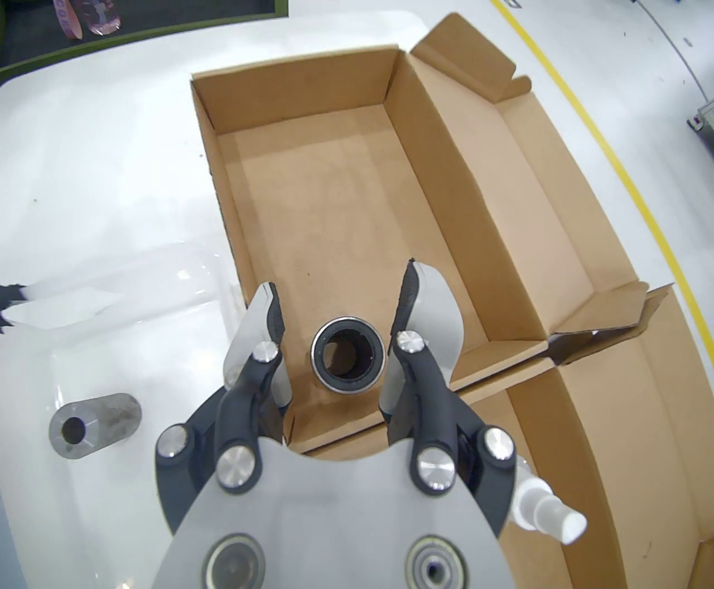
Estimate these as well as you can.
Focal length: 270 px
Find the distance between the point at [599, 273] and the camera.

327 mm.

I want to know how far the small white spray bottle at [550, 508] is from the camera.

114 mm.

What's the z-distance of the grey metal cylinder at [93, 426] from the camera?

169 mm.

